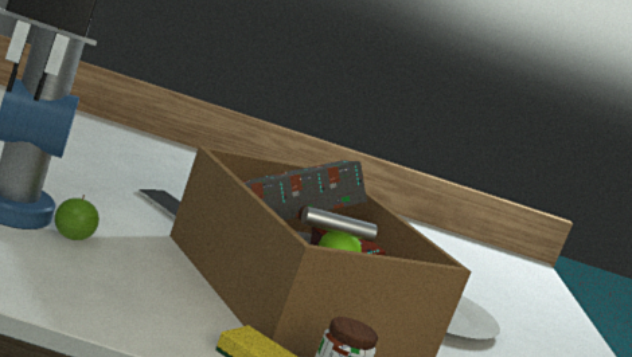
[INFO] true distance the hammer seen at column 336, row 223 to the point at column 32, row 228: 0.48 m
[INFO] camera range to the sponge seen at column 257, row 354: 1.39 m
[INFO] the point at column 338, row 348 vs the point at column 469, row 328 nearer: the point at column 338, row 348
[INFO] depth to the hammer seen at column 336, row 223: 1.53 m
